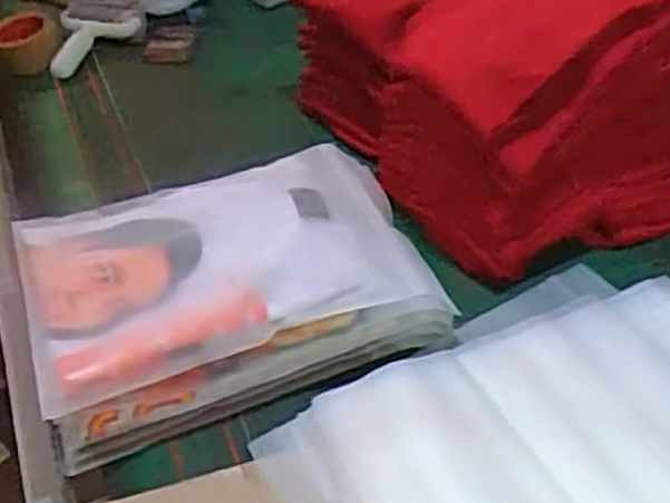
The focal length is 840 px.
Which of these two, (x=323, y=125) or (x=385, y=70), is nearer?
(x=385, y=70)

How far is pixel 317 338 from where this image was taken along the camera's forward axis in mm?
740

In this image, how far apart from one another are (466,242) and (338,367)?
8.73 inches

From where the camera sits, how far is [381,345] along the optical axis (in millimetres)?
764

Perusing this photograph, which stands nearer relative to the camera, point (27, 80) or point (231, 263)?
point (231, 263)

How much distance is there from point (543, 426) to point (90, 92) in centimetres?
86.6

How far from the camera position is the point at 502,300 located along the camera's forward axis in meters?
0.85

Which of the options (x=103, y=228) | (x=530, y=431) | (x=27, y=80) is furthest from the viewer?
(x=27, y=80)

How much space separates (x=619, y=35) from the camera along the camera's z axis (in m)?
0.78

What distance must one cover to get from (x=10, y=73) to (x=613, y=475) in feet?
3.52

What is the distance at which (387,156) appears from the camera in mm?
957

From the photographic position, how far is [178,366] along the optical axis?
0.69m

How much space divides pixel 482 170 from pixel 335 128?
0.27 m

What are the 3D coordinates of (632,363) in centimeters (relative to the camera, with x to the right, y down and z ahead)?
(25.8, 9.7, 71.9)

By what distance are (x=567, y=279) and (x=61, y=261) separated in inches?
19.32

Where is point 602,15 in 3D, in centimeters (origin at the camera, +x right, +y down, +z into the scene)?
(24.6, -21.7, 77.1)

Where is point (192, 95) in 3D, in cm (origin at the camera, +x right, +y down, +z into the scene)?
(-20.8, -22.8, 124.7)

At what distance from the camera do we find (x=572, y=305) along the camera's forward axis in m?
0.82

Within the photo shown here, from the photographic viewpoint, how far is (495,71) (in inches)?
31.62

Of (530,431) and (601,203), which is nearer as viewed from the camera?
(530,431)

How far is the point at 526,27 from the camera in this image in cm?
80.0

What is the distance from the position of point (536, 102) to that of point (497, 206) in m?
0.12

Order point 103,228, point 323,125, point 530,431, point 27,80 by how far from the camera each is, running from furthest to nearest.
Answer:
1. point 27,80
2. point 323,125
3. point 103,228
4. point 530,431
